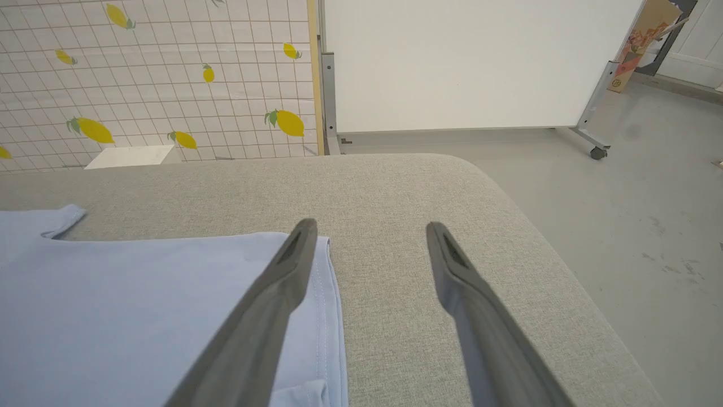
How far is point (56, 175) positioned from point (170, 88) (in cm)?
48.9

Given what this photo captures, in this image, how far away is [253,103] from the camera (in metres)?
0.83

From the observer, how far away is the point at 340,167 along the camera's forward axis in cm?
43.4

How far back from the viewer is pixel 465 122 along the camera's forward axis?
1161 mm

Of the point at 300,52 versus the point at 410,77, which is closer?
the point at 300,52

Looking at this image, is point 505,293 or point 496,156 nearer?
point 505,293

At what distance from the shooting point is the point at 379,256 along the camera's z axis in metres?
0.30

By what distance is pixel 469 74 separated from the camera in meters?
1.03

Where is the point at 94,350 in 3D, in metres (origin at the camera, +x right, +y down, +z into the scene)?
(-0.209, 0.114, 0.208)

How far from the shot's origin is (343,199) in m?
0.36

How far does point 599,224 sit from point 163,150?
137.7cm

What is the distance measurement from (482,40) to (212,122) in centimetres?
93.5

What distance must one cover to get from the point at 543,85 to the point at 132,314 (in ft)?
4.50

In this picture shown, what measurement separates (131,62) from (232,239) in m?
0.75

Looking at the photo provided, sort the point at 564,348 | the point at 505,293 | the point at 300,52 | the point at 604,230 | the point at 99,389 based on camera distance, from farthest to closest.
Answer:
the point at 604,230 → the point at 300,52 → the point at 505,293 → the point at 564,348 → the point at 99,389

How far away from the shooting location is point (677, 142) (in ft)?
4.19

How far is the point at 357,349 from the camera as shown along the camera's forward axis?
224mm

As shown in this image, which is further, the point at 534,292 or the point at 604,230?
the point at 604,230

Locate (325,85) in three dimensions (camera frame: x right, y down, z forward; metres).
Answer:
(-0.126, -0.402, 0.948)

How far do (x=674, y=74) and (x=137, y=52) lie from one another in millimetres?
2969

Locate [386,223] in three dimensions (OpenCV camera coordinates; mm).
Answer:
(29, 24, 336)

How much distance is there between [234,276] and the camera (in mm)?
265

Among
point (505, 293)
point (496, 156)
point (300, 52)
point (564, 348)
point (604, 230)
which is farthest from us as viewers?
point (496, 156)
